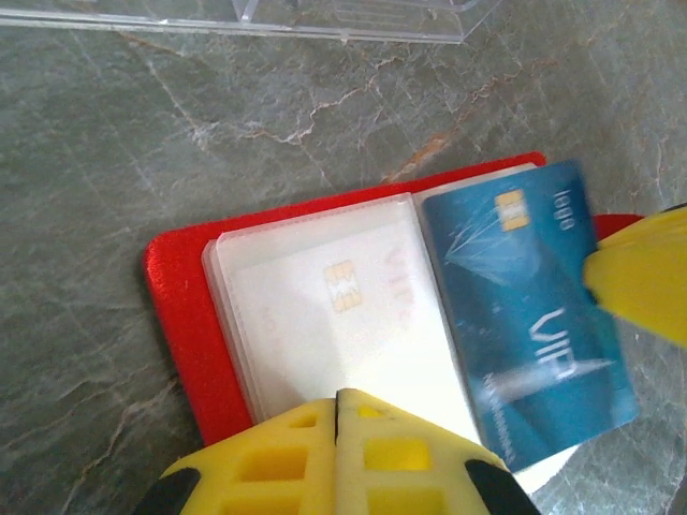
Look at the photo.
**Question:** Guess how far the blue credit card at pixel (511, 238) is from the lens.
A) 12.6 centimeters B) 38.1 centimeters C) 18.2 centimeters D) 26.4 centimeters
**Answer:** A)

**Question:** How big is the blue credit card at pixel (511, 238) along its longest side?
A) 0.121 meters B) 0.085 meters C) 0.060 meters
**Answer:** B)

